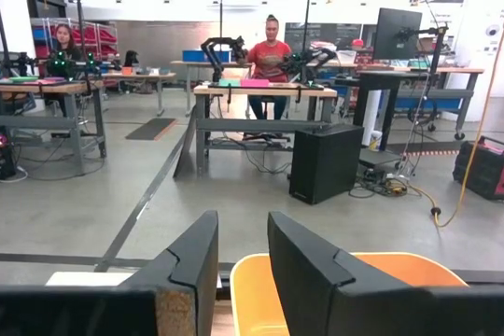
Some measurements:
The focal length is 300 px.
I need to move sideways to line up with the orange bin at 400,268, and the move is 6.7 inches to the right.
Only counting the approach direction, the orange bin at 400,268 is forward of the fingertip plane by 5.8 inches.
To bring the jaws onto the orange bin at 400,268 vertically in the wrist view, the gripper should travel 5.4 inches down.
